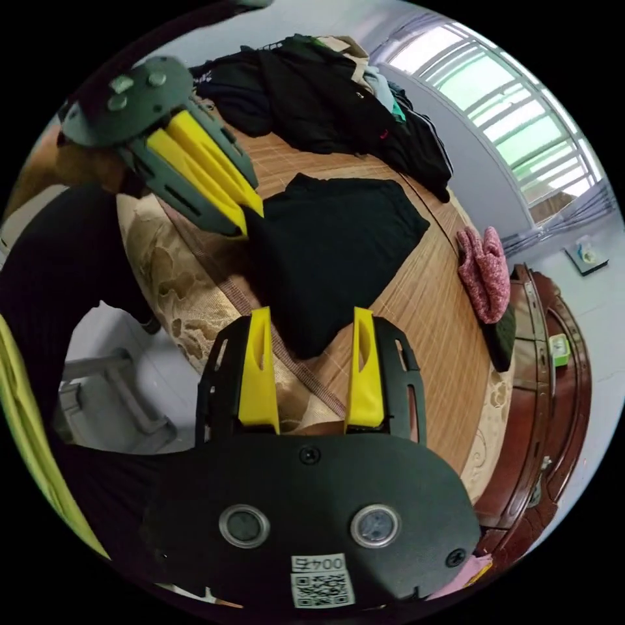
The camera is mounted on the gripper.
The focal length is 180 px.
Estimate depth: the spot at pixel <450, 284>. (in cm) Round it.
Roughly 51 cm.

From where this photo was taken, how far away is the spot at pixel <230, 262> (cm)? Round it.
Roughly 21 cm.

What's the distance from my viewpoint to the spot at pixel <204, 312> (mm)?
Roughly 194 mm.

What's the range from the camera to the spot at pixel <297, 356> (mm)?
Roughly 230 mm.

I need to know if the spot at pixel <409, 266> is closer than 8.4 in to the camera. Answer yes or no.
No.

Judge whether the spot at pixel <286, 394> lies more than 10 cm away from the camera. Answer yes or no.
Yes.

